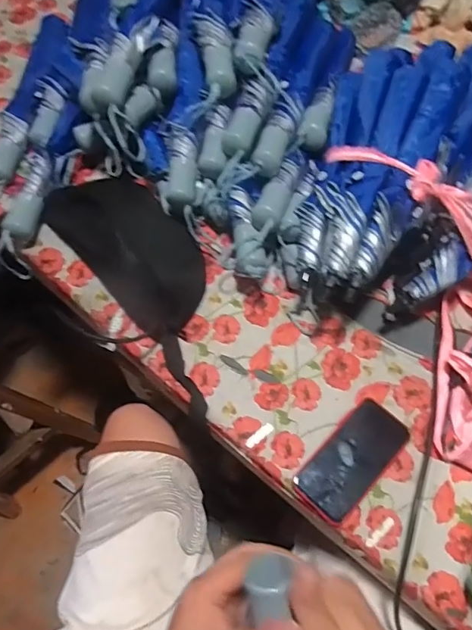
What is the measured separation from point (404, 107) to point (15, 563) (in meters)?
1.256

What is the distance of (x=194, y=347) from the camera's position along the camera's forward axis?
0.585 m

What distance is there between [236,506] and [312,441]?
61.1cm

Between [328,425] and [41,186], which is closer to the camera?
[328,425]

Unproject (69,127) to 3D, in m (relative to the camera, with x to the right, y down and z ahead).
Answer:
(-0.244, -0.273, 0.695)

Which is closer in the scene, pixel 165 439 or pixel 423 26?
pixel 165 439

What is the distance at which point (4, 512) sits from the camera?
1.127m

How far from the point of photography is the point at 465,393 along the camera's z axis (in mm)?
552

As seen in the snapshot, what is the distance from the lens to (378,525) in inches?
19.28

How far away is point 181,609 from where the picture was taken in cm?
32.1

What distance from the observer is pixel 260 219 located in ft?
1.884

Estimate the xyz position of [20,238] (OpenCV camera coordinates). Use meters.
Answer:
(-0.293, -0.102, 0.635)

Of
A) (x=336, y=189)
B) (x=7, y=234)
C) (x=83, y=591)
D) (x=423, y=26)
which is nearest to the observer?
(x=83, y=591)

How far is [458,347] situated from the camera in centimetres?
57.7

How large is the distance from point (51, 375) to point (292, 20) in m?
1.057

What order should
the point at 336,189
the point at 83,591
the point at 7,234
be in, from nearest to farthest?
the point at 83,591
the point at 336,189
the point at 7,234

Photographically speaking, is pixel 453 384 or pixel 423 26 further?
pixel 423 26

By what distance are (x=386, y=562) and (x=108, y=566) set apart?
0.972 feet

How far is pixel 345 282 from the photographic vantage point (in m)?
0.512

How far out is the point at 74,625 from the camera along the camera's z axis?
0.428m

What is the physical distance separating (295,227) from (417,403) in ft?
0.876

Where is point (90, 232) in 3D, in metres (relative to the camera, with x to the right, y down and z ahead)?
(-0.195, -0.110, 0.627)

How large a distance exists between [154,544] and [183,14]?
2.295ft
